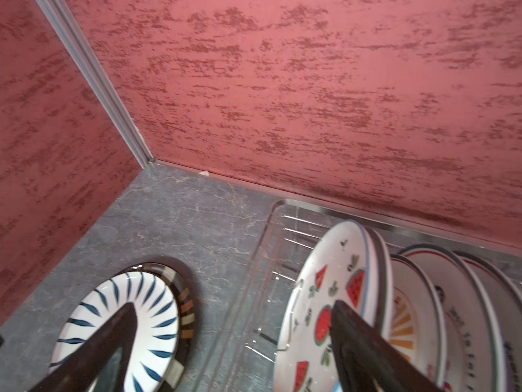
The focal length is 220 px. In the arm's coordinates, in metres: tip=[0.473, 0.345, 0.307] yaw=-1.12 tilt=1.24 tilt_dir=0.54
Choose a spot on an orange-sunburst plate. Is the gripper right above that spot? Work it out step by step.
Orange-sunburst plate: at (402, 326)
Spot straight below the gripper: (274, 380)
Offset right in the picture ≈ 0.128 m
Offset up in the picture ≈ 0.024 m
Picture right, in the arm's axes = (cos(yaw), sin(yaw)) = (cos(-1.12), sin(-1.12)) = (0.436, -0.900)
Picture up, in the arm's axes = (-sin(yaw), cos(yaw)) = (0.900, 0.436)
Move = offset right * picture right + offset up * picture up = 0.128 * (0.436, -0.900) + 0.024 * (0.900, 0.436) = (0.077, -0.105) m
Goal = tip + move = (0.473, 0.345) + (0.077, -0.105) = (0.550, 0.240) m
Length of the move = sqrt(0.077^2 + (-0.105)^2) = 0.130 m
Lined up (within 0.02 m)? 0.130 >= 0.02, so no
